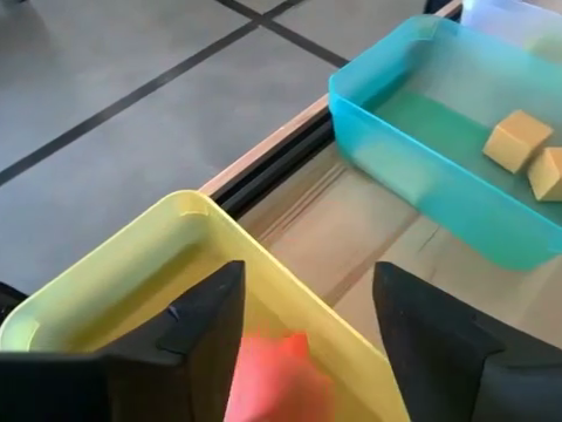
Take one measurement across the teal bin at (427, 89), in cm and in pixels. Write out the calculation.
Real span ≈ 14.2 cm
Edges: (446, 228), (520, 49)
Span in pixels = √((520 − 446)² + (228 − 49)²) = 194 px
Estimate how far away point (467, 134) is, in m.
0.32
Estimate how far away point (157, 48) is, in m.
1.96
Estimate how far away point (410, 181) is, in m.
0.26
